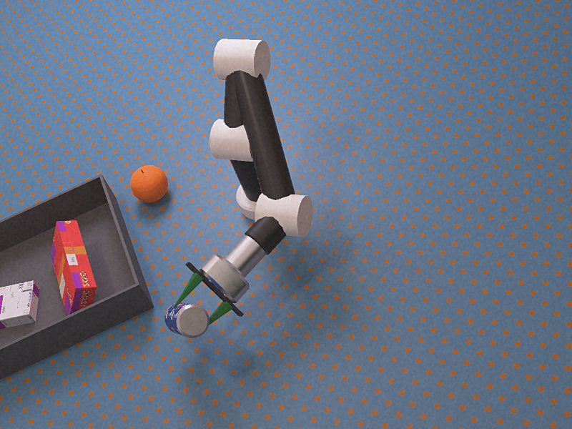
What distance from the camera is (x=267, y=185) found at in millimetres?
1627

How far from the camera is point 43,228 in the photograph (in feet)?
6.301

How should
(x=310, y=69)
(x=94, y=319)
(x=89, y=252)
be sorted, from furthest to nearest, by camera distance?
1. (x=310, y=69)
2. (x=89, y=252)
3. (x=94, y=319)

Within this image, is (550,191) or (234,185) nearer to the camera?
(550,191)

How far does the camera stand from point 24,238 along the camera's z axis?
6.301 ft

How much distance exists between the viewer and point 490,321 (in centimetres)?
155.5

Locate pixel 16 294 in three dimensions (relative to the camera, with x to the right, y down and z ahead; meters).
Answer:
(-0.503, 0.149, 1.805)

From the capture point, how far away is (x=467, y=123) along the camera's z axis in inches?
71.92

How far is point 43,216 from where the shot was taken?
1898 mm

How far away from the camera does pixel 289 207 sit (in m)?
1.603

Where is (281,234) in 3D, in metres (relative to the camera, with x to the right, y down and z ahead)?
(-0.008, 0.033, 1.616)

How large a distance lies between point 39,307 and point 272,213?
1.677 ft

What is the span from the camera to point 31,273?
186.6 centimetres

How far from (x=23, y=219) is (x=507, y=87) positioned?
3.195ft

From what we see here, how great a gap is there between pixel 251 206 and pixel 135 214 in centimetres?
25.7

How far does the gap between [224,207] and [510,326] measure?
59.8 cm

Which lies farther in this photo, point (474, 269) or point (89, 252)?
point (89, 252)

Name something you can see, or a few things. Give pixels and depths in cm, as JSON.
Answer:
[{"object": "box", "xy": [72, 267], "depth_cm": 172.2}]
